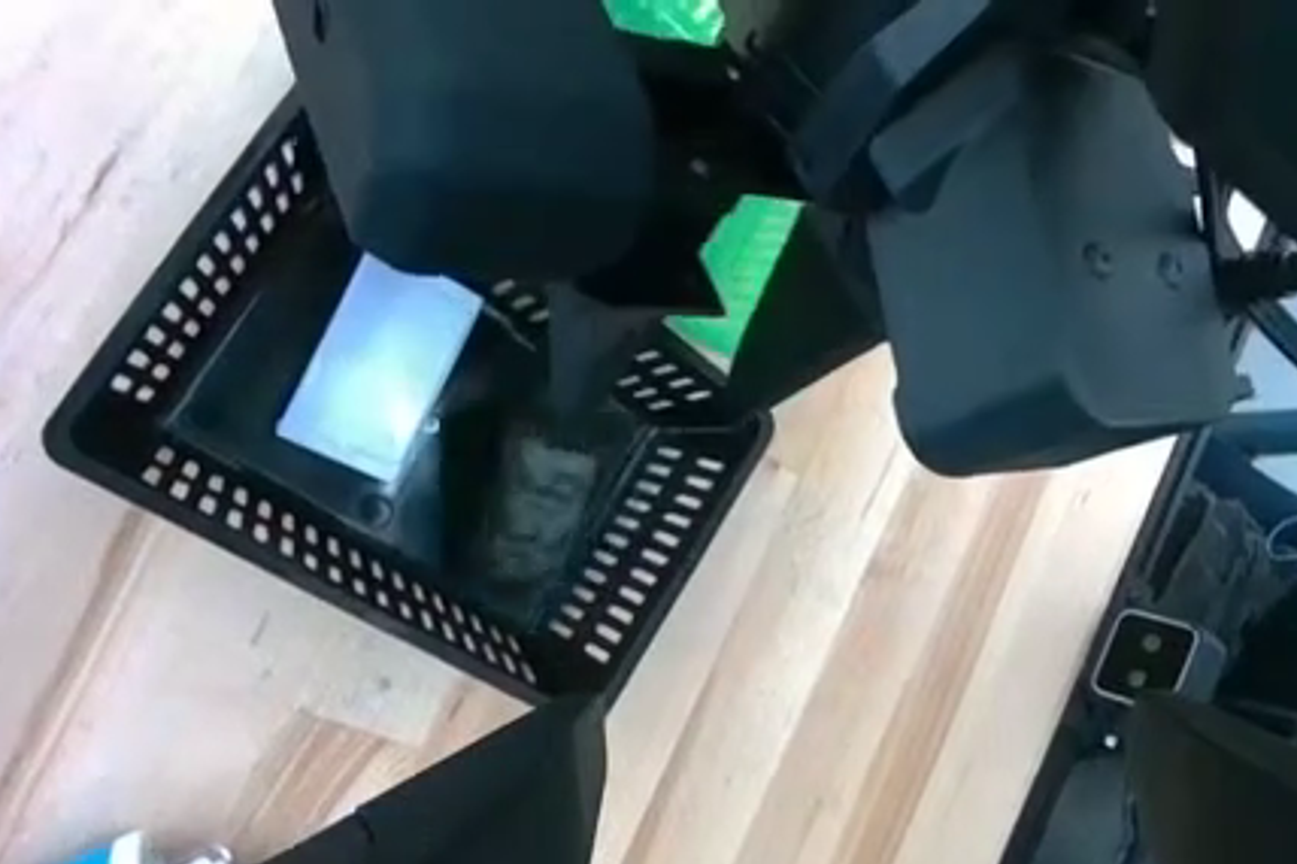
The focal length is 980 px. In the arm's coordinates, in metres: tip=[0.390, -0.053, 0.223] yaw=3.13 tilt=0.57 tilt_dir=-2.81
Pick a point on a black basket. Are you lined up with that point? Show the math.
Black basket: at (122, 435)
Going straight down, the gripper lands at: (440, 511)
Gap right in the picture ~ -0.080 m
Gap up in the picture ~ 0.028 m
Picture right, in the arm's axes = (cos(yaw), sin(yaw)) = (cos(3.13), sin(3.13)) = (-1.000, 0.012)
Picture up, in the arm's axes = (-sin(yaw), cos(yaw)) = (-0.012, -1.000)
Move = gap right * picture right + gap up * picture up = -0.080 * (-1.000, 0.012) + 0.028 * (-0.012, -1.000) = (0.080, -0.029) m
New position = tip + move = (0.390, -0.053) + (0.080, -0.029) = (0.470, -0.082) m
Distance to move = sqrt(0.080**2 + (-0.029)**2) = 0.085 m
Lined up (within 0.02 m)? 0.085 >= 0.02, so no
